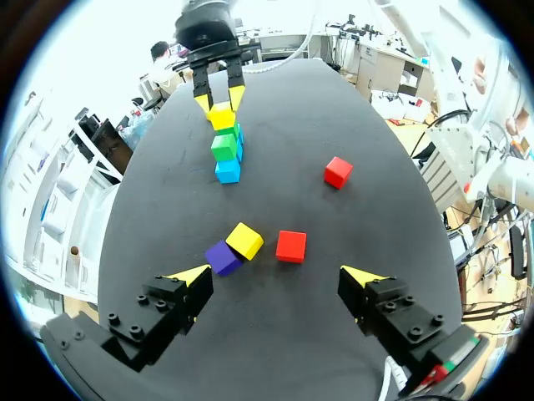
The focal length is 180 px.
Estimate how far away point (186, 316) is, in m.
0.062
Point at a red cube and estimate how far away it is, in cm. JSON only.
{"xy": [291, 246], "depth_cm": 18.8}
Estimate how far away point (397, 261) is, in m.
0.186
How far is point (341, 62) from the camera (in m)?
1.804
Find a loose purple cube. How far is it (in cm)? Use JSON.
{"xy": [223, 256], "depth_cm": 18.8}
